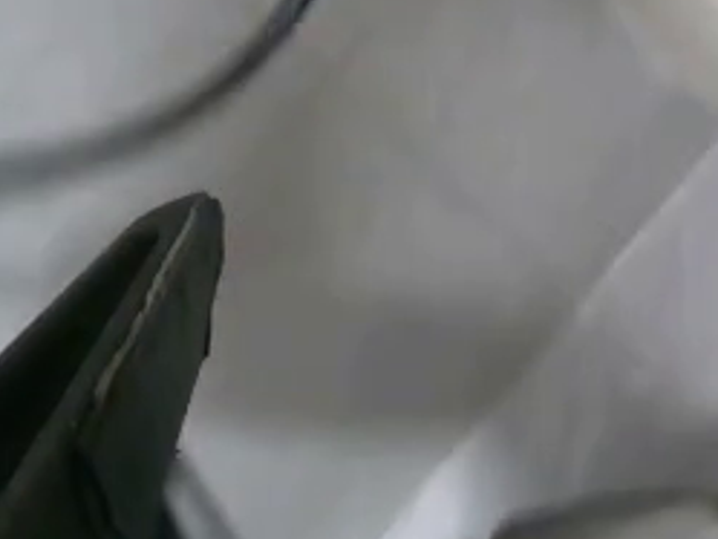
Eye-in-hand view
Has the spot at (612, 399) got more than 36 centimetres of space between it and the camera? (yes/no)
Yes
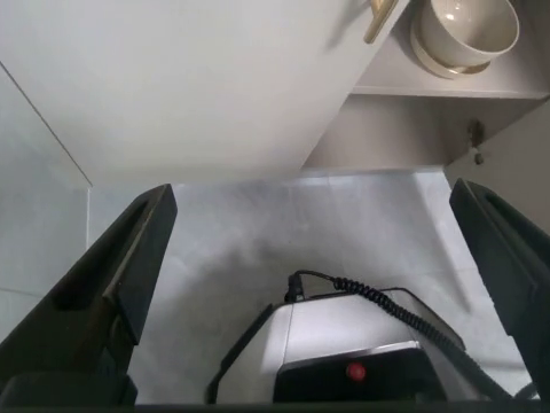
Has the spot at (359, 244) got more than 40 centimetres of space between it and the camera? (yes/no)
Yes
